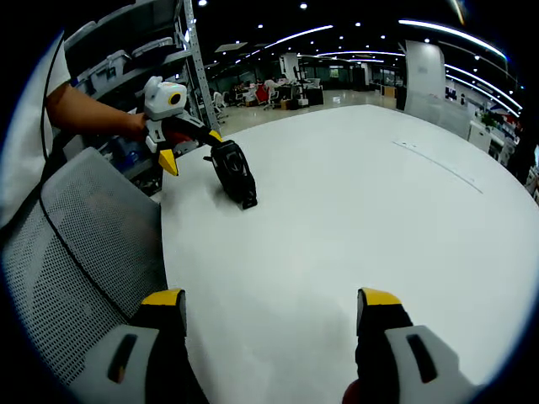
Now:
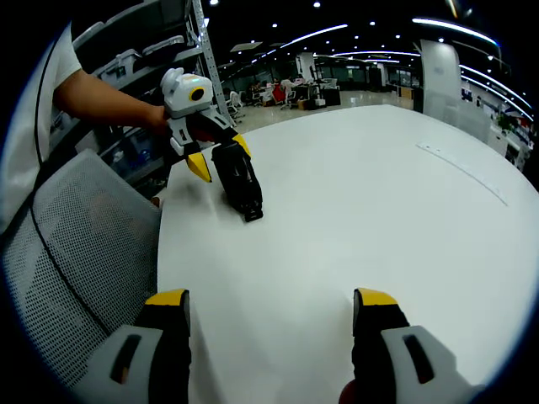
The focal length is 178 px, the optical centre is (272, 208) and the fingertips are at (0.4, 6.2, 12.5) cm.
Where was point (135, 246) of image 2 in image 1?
[138, 239]
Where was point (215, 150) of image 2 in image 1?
[213, 149]
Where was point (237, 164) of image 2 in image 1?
[235, 161]
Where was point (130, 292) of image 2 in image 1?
[138, 282]
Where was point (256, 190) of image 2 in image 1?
[251, 183]
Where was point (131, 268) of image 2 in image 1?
[136, 260]
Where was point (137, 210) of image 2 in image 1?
[138, 205]
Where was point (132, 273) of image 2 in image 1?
[137, 265]
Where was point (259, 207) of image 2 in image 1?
[254, 196]
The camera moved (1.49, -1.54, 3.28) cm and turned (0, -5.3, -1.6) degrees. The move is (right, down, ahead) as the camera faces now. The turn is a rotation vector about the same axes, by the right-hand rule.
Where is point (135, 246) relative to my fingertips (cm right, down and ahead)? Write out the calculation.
Same point in image 1: (138, 239)
Lens distortion: too large to triangulate
Depth ≈ 19.6 cm
Right of the camera ≈ -19.8 cm
Down from the camera ≈ 5.5 cm
From the fingertips = (right, down, depth) - fingertips = (-19.8, 5.5, 19.6) - (0.4, 6.2, 12.5) = (-20.2, -0.7, 7.1) cm
Would the fingertips close on that exact spot? no
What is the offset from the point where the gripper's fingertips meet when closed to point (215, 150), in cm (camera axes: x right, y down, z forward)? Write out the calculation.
Same point in image 1: (213, 149)
Lens distortion: small
Corrected for the turn = (213, 149) rotated by (0, 5.3, 1.6) degrees = (232, 149)
Disparity in x = 232 - 215 = 17 px
Pixels from centre = 232 - 272 = -40 px
Depth = (focal length · move right - pixels from centre · move ahead) / disparity = (178 · 1.49 - (-40) · 3.28) / 17 = (265.22 - (-131.2)) / 17 = 396.42 / 17 = 23.3 cm
Right of the camera ≈ -8.1 cm
Down from the camera ≈ -8.2 cm
From the fingertips = (right, down, depth) - fingertips = (-8.1, -8.2, 23.3) - (0.4, 6.2, 12.5) = (-8.5, -14.4, 10.8) cm
Would the fingertips close on that exact spot? no
